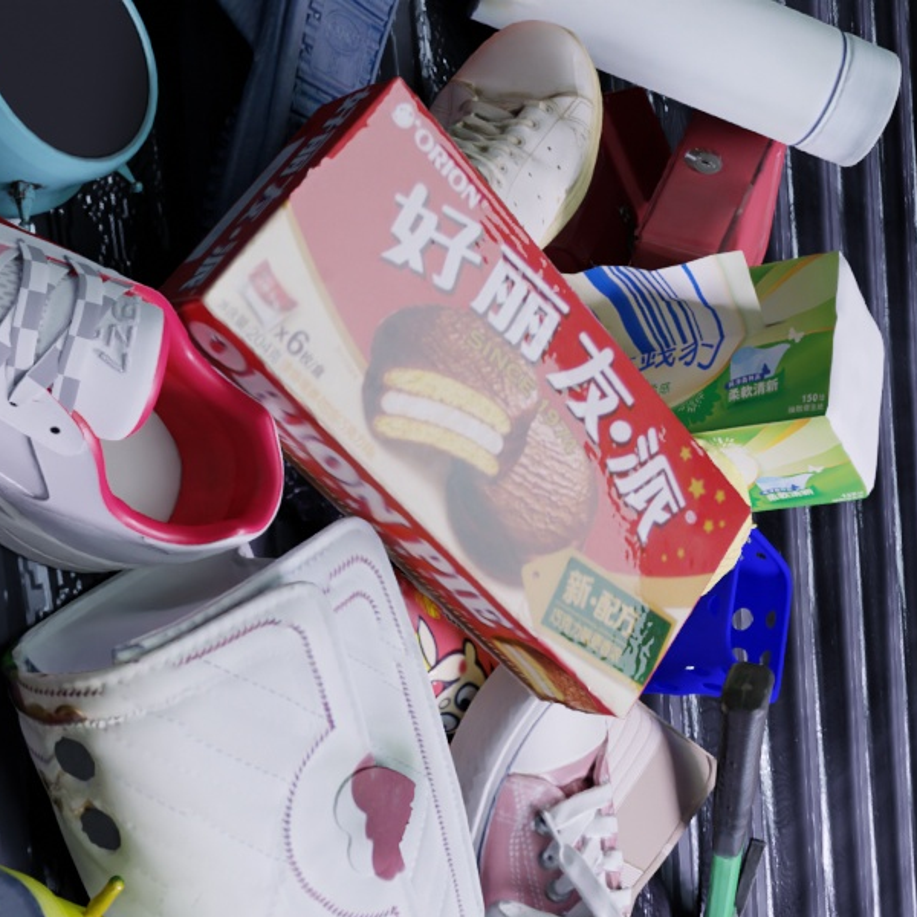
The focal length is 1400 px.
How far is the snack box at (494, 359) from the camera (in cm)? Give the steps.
Endpoints: (264, 173), (667, 649)
True size: about 24.1 cm
Size in pixels = sqrt((667 - 264)^2 + (649 - 173)^2) = 624 px
Depth = focal length * true size / size in pixels = 1400 * 24.1 / 624 = 54.1 cm
